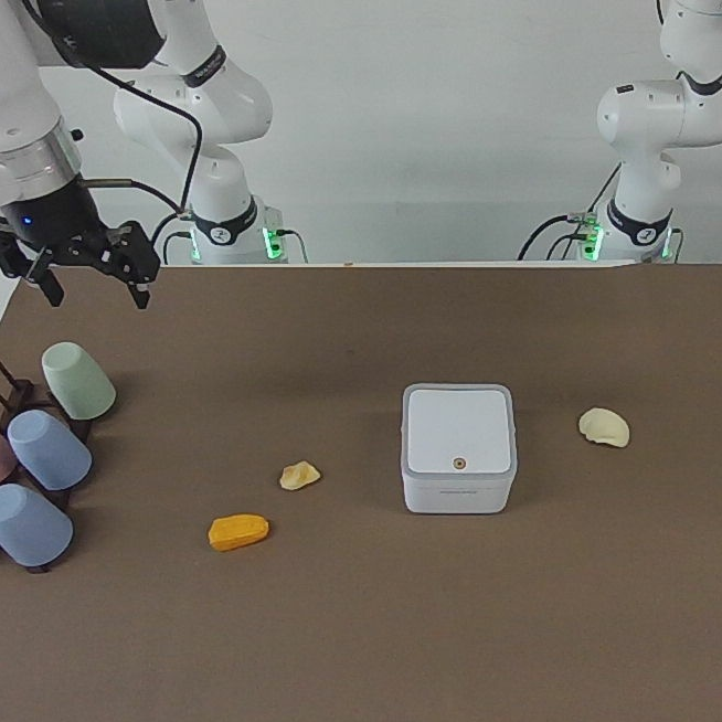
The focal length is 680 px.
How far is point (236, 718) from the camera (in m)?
0.80
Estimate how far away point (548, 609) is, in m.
0.88
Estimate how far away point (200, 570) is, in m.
0.90
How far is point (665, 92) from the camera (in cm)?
111.1
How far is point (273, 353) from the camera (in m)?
1.11
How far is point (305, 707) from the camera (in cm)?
80.5
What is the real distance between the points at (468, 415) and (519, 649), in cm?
30.4
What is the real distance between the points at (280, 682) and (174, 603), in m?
0.18
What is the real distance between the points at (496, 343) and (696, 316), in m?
0.36
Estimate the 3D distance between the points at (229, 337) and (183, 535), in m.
0.36
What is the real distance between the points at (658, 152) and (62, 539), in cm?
110.0
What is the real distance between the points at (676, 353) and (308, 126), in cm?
110.0
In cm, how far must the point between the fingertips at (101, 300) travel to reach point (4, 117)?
24.2
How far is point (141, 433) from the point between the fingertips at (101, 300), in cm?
34.3
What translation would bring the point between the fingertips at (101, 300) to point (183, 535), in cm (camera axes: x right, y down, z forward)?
1.4, 29.3, 19.9
